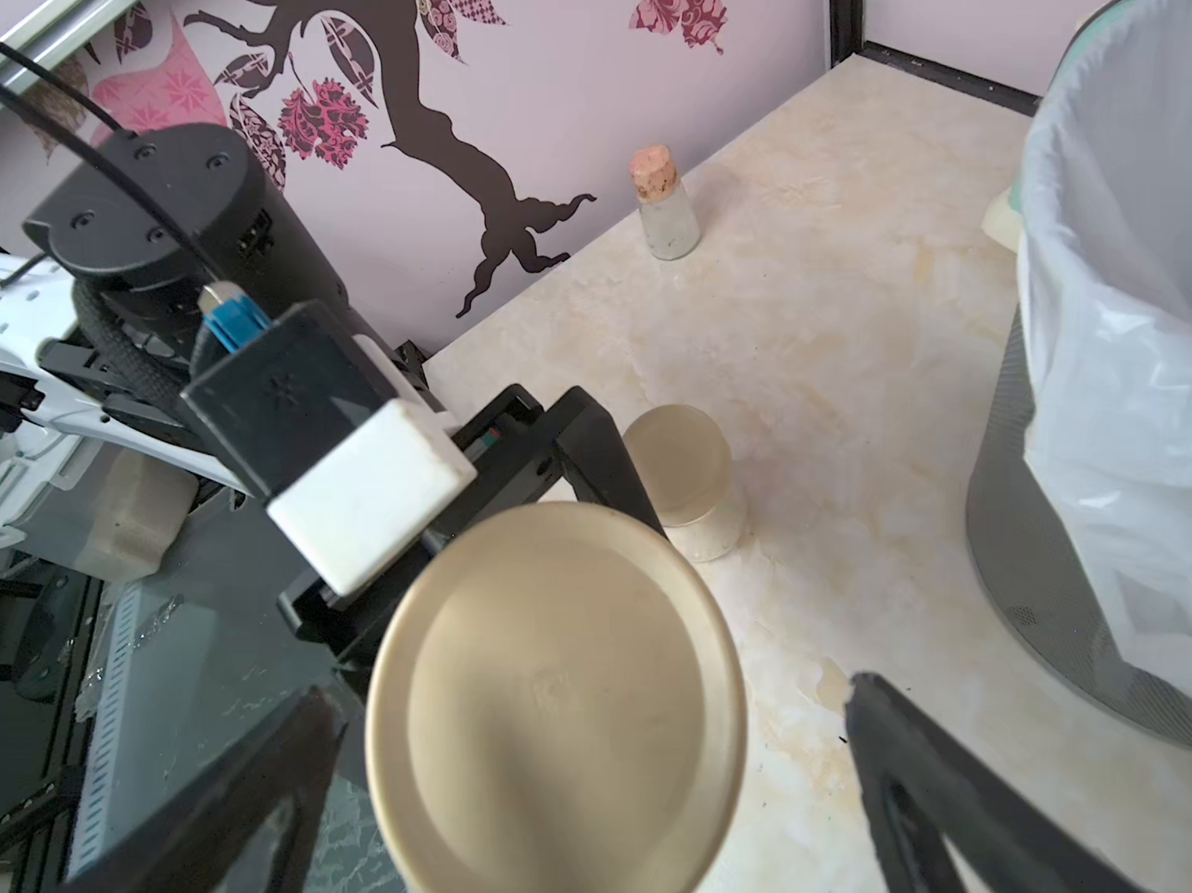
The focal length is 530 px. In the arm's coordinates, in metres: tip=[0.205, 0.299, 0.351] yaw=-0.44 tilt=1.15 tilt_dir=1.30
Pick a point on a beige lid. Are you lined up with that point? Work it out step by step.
Beige lid: at (674, 440)
Where the gripper would land if lowered vertically: (773, 808)
Offset right in the image ≈ -0.020 m
Offset up in the image ≈ 0.200 m
Image right, in the arm's axes = (cos(yaw), sin(yaw)) = (cos(-0.44), sin(-0.44)) = (0.905, -0.426)
Image up, in the arm's axes = (-sin(yaw), cos(yaw)) = (0.426, 0.905)
Move = offset right * image right + offset up * image up = -0.020 * (0.905, -0.426) + 0.200 * (0.426, 0.905) = (0.067, 0.190) m
Goal = tip + move = (0.205, 0.299) + (0.067, 0.190) = (0.272, 0.489) m
Length of the move = sqrt(0.067^2 + 0.190^2) = 0.201 m
Lined up (within 0.02 m)? 0.201 >= 0.02, so no
